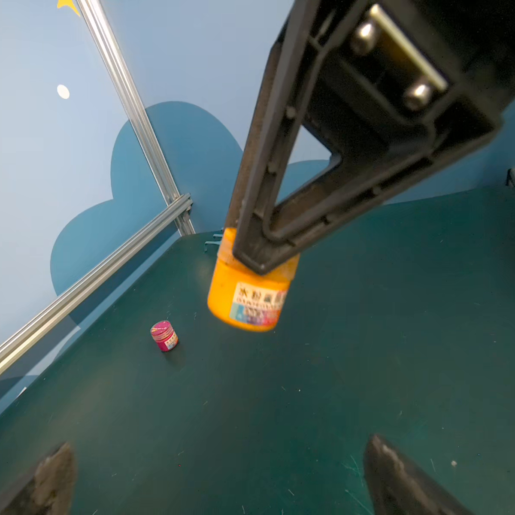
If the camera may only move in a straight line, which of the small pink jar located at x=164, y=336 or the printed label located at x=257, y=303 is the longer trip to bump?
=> the small pink jar
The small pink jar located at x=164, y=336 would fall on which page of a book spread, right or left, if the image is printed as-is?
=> left
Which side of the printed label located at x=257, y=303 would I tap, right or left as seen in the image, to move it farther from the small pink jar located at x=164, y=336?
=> left
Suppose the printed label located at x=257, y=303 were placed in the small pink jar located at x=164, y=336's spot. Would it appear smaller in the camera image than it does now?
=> yes
